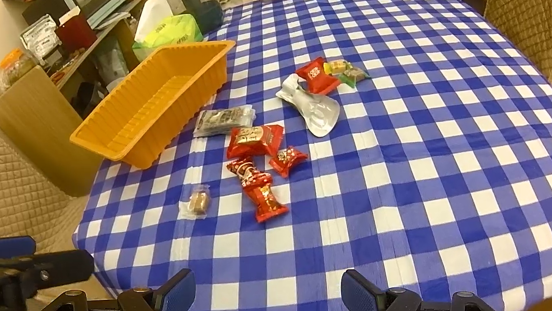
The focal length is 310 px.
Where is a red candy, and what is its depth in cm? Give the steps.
Location: (290, 156)
Edge pixels: (276, 170), (298, 150)
Size in the image = √((298 - 276)² + (170 - 150)²) = 30 px
Physical size ≈ 3.4 cm
Depth = focal length · physical size / size in the image = 310 · 3.4 / 30 = 35.1 cm
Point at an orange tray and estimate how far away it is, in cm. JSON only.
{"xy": [135, 122], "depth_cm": 52.8}
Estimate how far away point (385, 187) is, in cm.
30.4
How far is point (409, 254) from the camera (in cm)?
25.8
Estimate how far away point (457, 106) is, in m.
0.34
